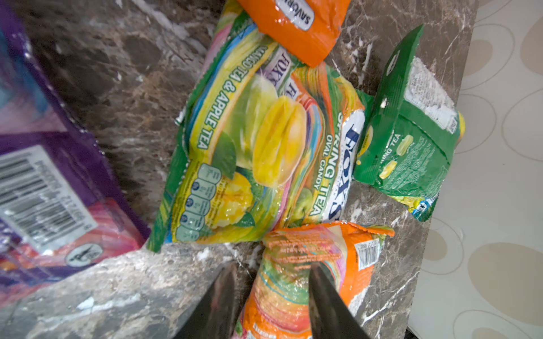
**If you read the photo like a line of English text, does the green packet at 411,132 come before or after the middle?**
after

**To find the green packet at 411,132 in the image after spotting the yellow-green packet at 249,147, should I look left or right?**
right

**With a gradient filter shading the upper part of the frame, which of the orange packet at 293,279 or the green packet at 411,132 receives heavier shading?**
the green packet

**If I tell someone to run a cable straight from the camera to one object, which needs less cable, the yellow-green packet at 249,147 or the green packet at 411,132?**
the yellow-green packet

